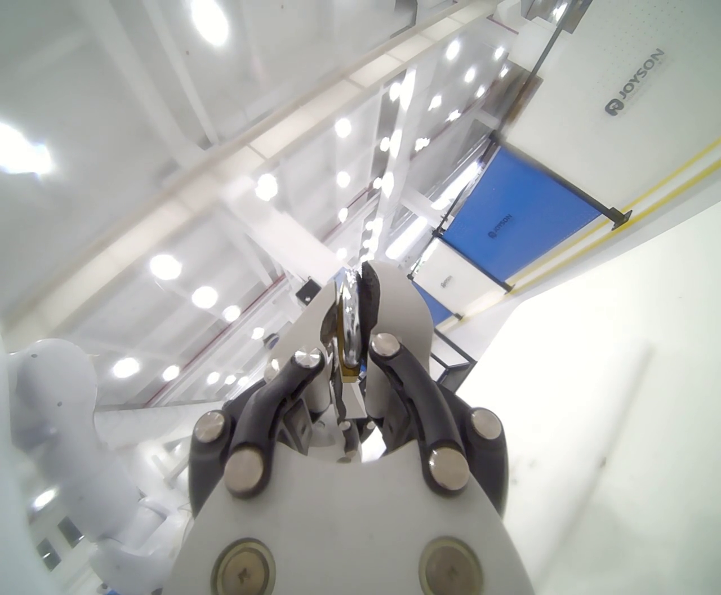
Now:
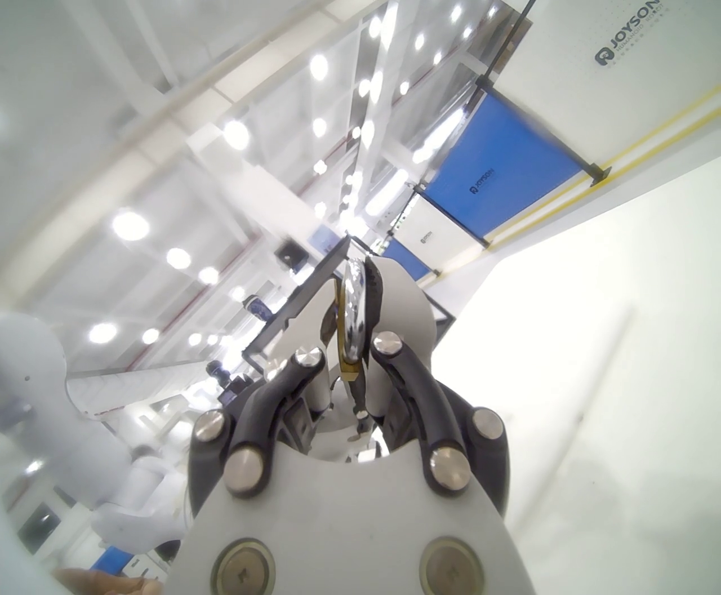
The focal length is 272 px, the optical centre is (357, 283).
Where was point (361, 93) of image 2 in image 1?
[383, 149]
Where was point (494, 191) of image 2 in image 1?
[513, 236]
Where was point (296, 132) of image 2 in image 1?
[321, 184]
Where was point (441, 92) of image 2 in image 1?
[458, 146]
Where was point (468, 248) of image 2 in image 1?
[490, 291]
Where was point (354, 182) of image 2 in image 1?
[374, 228]
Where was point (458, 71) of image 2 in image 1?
[473, 127]
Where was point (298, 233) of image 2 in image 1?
[319, 275]
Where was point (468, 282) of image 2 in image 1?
[491, 326]
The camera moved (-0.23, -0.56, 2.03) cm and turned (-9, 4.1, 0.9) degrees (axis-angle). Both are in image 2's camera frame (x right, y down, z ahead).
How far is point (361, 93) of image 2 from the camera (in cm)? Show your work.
Same point in image 1: (383, 149)
Lens distortion: small
With the camera's turn undone = (383, 149) rotated by (9, -4.1, -0.9) degrees = (362, 91)
Disparity in y = 91 - 93 = -2 px, too small to triangulate
Depth ~ 497.7 cm
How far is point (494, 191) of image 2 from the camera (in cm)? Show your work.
Same point in image 1: (513, 236)
Lens distortion: small
With the camera's turn undone = (513, 236) rotated by (9, -4.1, -0.9) degrees = (493, 191)
Disparity in x = 493 - 494 = -1 px, too small to triangulate
Depth ~ 255.1 cm
